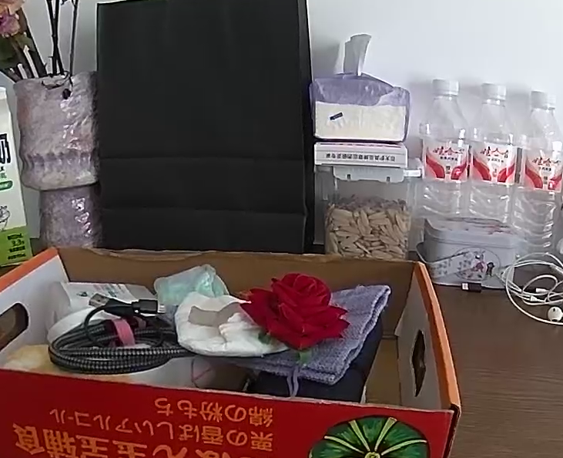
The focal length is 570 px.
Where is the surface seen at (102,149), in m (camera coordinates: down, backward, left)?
(-0.104, -0.685, 0.217)

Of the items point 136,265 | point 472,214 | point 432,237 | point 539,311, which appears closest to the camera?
point 136,265

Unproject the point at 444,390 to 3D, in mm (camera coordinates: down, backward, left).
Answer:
(77, -273, -84)

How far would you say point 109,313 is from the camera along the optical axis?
1.181 ft

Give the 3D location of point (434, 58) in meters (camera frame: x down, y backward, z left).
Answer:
(-0.222, -0.694, -0.197)

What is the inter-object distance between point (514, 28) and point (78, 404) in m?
0.670

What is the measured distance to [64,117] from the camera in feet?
2.194

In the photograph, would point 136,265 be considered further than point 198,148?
No

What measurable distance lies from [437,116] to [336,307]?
435 mm

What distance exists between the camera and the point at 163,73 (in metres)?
0.653

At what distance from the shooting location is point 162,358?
301 mm

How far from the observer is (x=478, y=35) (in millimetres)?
678

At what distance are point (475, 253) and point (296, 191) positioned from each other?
211 millimetres

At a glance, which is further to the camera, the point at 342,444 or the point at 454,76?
the point at 454,76

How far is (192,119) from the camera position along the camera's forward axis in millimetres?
657

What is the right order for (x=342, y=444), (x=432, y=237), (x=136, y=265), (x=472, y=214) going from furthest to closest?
(x=472, y=214) > (x=432, y=237) > (x=136, y=265) > (x=342, y=444)

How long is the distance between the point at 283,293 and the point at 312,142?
35.9 centimetres

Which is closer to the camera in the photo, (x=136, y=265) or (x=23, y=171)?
(x=136, y=265)

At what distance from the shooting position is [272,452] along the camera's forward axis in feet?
0.865

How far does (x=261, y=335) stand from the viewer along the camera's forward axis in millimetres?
326

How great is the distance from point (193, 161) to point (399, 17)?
1.053ft

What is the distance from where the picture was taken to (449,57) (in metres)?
0.690

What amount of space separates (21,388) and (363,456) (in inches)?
7.20
